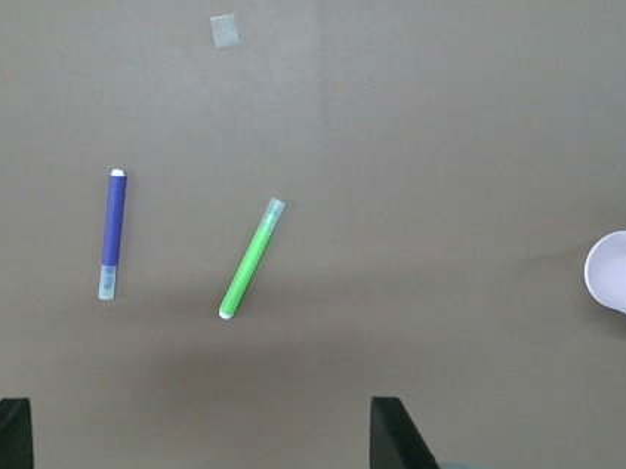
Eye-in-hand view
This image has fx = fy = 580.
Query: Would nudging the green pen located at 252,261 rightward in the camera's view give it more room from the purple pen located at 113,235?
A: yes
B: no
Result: A
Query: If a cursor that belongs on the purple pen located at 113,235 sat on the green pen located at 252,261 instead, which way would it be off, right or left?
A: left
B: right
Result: B
